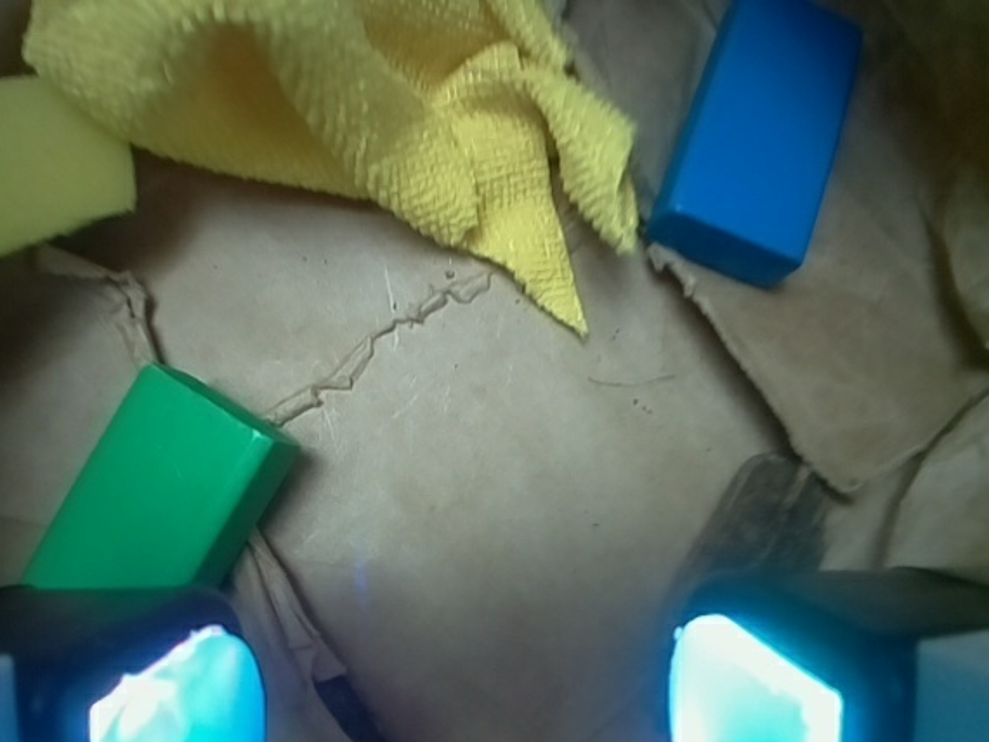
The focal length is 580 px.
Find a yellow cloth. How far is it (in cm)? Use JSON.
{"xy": [425, 108], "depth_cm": 10.8}
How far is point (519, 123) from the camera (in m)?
0.12
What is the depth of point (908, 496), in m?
0.11
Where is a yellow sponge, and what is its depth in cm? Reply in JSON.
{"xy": [16, 169], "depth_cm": 9.2}
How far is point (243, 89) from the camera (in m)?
0.09
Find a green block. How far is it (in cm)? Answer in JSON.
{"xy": [167, 501], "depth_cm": 9.7}
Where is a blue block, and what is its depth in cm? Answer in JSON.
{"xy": [738, 203], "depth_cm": 10.9}
